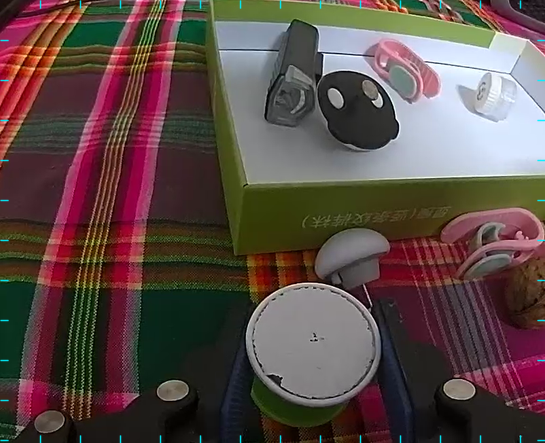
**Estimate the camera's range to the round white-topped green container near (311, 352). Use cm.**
approximately 9.7 cm

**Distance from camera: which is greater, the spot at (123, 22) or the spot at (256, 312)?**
the spot at (123, 22)

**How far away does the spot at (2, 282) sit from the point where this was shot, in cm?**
approximately 12.7 cm

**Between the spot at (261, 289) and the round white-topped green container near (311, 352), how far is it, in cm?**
approximately 4.7 cm

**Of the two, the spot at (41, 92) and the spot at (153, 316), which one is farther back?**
the spot at (41, 92)

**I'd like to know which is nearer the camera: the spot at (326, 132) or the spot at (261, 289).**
the spot at (261, 289)

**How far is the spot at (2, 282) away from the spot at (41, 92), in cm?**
approximately 11.6 cm

